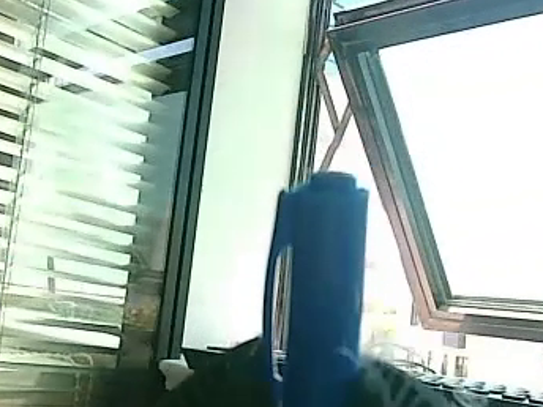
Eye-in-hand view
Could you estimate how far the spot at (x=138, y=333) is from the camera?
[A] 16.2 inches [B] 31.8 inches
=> B
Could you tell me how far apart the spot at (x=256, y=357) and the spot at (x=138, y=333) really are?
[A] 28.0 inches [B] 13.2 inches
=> A
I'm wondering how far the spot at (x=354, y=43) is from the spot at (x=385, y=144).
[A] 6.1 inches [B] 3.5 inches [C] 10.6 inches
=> A
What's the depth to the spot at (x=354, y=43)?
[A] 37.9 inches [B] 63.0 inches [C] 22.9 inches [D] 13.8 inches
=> A
